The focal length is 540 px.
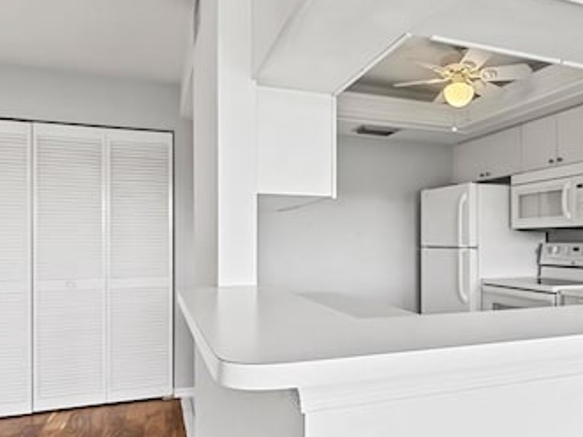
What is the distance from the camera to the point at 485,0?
4.70 ft

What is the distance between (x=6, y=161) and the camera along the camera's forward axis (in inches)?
164

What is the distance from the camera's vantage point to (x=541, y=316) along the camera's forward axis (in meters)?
1.13

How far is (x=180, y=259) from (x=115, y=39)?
167cm

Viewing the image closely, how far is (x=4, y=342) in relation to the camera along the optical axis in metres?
4.11

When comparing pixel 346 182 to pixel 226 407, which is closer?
pixel 226 407

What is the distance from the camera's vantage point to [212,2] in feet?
7.32

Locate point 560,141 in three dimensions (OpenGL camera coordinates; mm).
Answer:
(1723, 491, -3274)

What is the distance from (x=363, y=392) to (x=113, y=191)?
3792 millimetres

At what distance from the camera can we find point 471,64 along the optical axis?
2.68 meters

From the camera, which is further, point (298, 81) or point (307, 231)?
point (307, 231)

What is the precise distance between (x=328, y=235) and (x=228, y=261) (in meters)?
2.37

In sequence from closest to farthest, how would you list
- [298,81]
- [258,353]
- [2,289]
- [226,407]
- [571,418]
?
[258,353] → [571,418] → [226,407] → [298,81] → [2,289]

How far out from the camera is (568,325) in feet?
3.31

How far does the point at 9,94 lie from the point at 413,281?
10.9ft

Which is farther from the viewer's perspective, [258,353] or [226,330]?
[226,330]

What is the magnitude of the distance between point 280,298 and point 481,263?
7.99ft

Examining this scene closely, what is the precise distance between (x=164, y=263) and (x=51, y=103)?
1.39 metres

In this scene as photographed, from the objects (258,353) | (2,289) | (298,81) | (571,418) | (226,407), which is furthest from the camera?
(2,289)

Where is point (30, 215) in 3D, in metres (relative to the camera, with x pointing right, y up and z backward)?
(-1.81, 0.01, -4.18)

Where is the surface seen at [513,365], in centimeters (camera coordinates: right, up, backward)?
(40, -26, -91)

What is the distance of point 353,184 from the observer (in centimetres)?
449

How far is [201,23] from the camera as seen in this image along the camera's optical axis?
264cm
